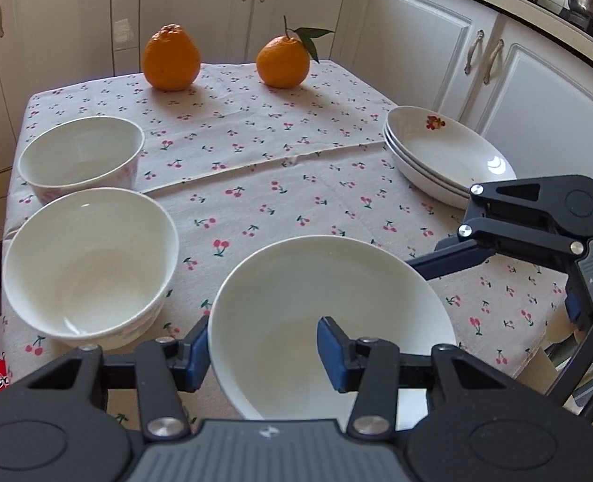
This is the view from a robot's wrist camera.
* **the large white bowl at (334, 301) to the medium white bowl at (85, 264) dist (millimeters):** 168
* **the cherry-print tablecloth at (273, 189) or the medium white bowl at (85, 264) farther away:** cherry-print tablecloth
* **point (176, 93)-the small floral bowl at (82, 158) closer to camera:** small floral bowl at (82, 158)
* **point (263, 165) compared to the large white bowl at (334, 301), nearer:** large white bowl at (334, 301)
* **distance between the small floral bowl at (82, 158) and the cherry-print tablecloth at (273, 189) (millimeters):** 183
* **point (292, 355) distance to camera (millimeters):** 170
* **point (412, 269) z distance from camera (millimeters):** 173
